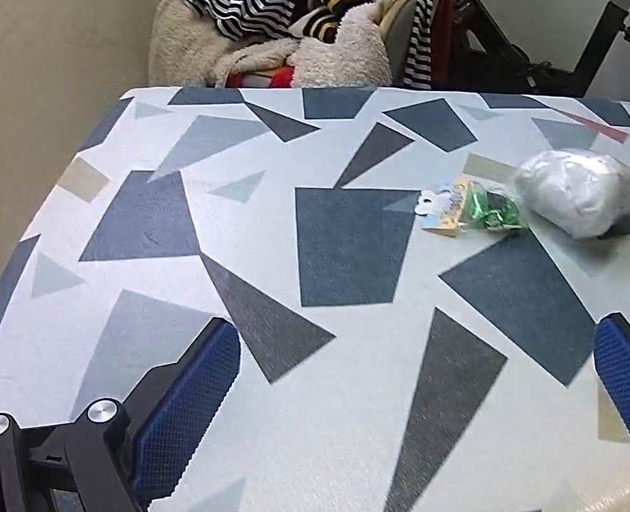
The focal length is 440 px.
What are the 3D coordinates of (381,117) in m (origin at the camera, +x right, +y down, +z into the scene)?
(0.082, -0.174, 0.529)

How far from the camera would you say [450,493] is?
7.87 inches

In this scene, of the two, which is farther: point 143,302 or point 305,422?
point 143,302

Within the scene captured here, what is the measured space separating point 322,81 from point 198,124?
11.92 inches

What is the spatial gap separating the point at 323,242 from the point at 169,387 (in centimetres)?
26.9

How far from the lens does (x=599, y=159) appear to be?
0.314 m

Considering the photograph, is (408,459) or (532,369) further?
(532,369)

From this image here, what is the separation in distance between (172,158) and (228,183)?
0.088 m

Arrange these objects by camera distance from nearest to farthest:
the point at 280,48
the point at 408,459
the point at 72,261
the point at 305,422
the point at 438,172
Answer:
the point at 408,459 → the point at 305,422 → the point at 72,261 → the point at 438,172 → the point at 280,48

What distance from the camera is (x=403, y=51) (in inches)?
28.72

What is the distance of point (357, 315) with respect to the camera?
0.296 metres

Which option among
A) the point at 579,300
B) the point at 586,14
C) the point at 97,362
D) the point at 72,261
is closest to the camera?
the point at 97,362

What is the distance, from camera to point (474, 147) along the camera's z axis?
1.545 feet

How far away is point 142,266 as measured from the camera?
0.334 m

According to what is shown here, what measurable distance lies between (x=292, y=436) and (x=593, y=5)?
4.647 ft

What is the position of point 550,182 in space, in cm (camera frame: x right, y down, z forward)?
(19.8, -5.9, 32.9)

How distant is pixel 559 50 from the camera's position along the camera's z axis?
1.136 meters

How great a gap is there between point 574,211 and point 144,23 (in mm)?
1034

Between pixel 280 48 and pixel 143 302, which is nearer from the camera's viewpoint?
pixel 143 302

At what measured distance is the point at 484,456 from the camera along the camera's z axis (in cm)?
21.3

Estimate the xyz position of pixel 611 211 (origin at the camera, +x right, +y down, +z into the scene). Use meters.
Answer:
(0.239, -0.031, 0.295)

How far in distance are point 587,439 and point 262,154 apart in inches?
15.58

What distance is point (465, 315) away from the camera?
11.40 inches
